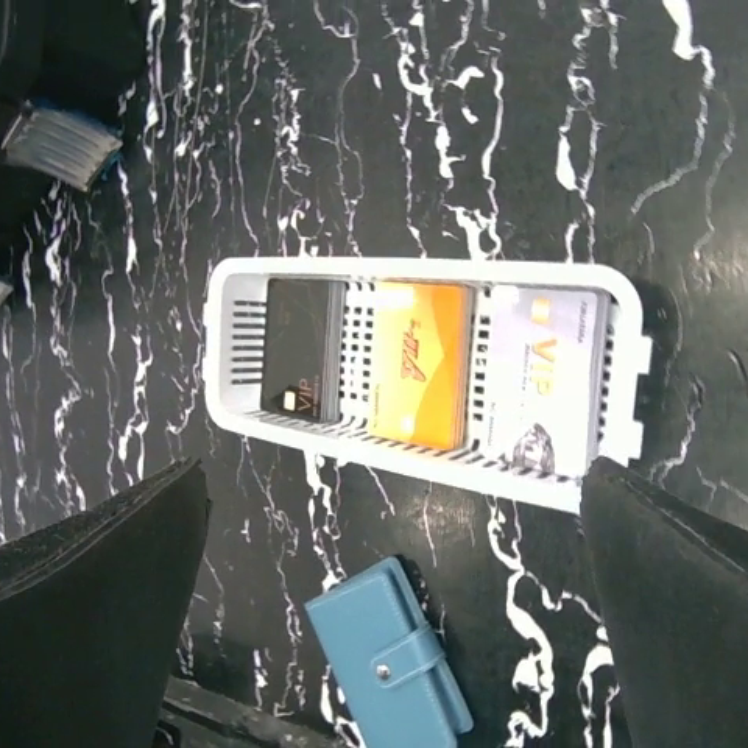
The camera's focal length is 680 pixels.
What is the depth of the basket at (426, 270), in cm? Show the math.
True span ≈ 11.0 cm
Edge pixels: (418, 478), (431, 258)
Span in pixels = √((431 − 418)² + (478 − 258)²) = 220 px
Distance from the camera = focal length × true span ÷ span in pixels = 680 × 11.0 ÷ 220 = 34.0 cm
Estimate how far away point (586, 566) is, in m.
0.336
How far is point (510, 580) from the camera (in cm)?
36.1
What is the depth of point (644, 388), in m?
0.314
